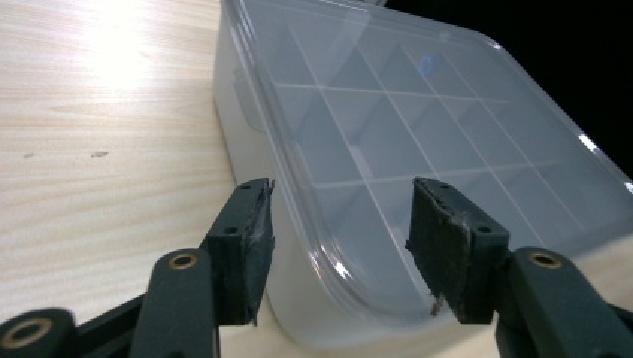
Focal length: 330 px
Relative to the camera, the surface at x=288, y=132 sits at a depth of 151 millimeters.
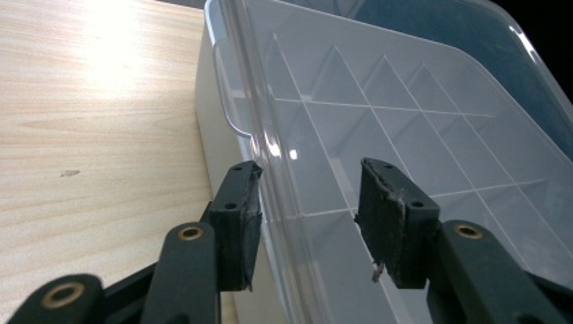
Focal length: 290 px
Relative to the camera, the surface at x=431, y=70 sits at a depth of 297 millimeters.
